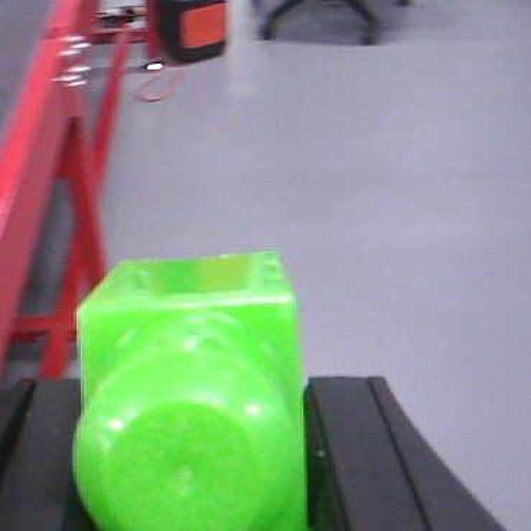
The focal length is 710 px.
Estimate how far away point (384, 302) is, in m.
1.65
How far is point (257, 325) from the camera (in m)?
0.11
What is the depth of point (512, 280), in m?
1.68
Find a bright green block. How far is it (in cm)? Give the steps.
Position in the image: (192, 442)
Edges: (78, 432), (302, 424)
Size in the image = sqrt((302 - 78)**2 + (432 - 424)**2) = 224 px
True size ~ 3.0 cm
Distance from the camera = focal length * true size / size in the image = 710 * 3.0 / 224 = 9.5 cm
